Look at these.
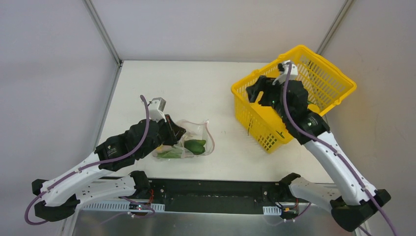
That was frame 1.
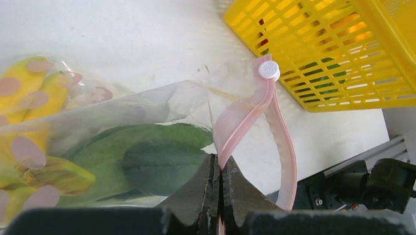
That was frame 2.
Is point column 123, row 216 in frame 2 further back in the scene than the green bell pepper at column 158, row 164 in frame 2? nope
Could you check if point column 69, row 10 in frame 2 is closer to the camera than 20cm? nope
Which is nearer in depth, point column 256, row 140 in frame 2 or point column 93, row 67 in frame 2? point column 93, row 67 in frame 2
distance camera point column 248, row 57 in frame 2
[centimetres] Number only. 49.2
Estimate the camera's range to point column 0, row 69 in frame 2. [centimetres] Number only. 32.4
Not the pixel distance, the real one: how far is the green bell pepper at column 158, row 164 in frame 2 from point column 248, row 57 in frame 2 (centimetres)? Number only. 28.6
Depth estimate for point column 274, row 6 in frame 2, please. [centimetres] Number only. 37.7
